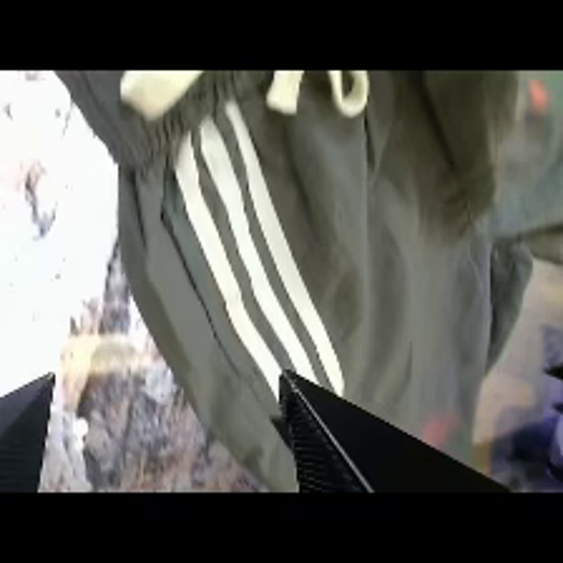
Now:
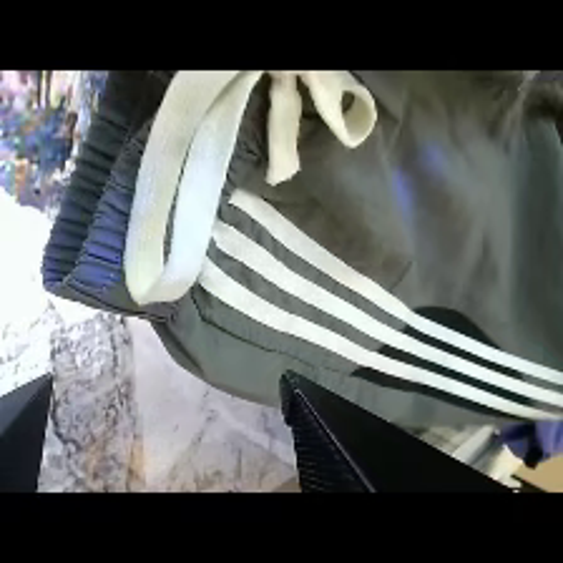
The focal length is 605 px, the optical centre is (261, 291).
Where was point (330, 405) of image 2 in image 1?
on the gripper
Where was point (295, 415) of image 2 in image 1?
on the gripper
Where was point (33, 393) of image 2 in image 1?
on the gripper
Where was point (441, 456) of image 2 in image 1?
on the gripper
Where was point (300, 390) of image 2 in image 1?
on the gripper
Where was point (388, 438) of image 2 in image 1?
on the gripper
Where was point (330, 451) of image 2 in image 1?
on the gripper
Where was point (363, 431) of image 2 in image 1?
on the gripper
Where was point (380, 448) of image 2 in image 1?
on the gripper
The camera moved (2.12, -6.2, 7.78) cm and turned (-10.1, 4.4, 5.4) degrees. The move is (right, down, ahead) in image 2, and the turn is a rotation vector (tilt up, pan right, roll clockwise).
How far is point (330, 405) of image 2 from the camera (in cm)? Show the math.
Same point in image 1: it moves with the camera, so can't triangulate
Depth ≈ 13.9 cm
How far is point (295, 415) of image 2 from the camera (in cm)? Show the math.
Same point in image 1: it moves with the camera, so can't triangulate
Depth ≈ 15.3 cm
